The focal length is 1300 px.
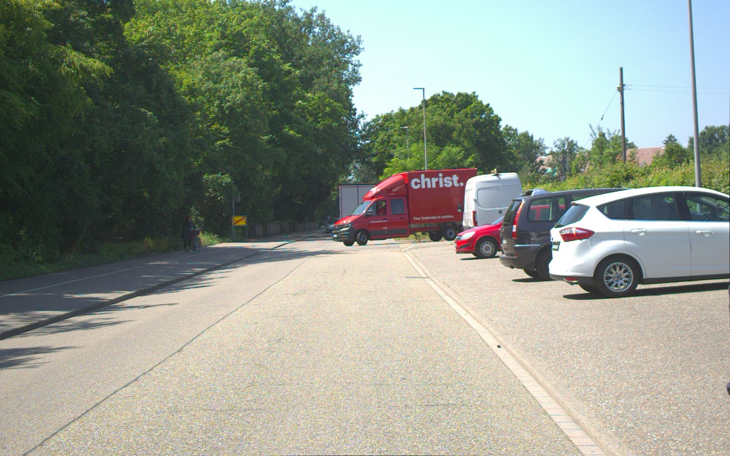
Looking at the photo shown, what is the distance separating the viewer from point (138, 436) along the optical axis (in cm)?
881

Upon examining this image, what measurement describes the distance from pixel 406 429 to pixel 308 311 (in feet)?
35.1

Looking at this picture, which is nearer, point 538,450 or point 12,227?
point 538,450

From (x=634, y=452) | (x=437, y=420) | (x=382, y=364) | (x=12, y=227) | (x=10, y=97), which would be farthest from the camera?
(x=12, y=227)

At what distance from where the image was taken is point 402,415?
9.43 meters

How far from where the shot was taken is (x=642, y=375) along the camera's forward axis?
435 inches

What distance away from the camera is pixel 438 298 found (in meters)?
22.4

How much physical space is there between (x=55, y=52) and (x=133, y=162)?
1491cm

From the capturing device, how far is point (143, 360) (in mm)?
13727

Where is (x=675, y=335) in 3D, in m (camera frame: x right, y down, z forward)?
(3.27, 1.17, 13.65)

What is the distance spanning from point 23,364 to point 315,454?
22.4 ft

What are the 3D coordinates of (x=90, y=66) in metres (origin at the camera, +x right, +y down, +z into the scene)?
(-8.30, -4.75, 39.71)

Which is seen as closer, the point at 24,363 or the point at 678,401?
the point at 678,401

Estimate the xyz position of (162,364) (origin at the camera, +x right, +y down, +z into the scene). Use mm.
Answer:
(-2028, 1416, 13179)

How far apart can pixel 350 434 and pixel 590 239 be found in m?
11.3

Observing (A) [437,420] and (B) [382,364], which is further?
(B) [382,364]

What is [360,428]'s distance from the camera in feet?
29.4

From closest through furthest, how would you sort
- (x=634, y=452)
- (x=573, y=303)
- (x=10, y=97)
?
(x=634, y=452), (x=573, y=303), (x=10, y=97)

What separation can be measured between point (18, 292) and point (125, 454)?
20381 millimetres

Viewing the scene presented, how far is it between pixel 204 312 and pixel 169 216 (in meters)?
45.4

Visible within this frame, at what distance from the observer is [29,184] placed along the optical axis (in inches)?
1490

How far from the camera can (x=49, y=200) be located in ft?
131

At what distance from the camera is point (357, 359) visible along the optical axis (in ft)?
42.8
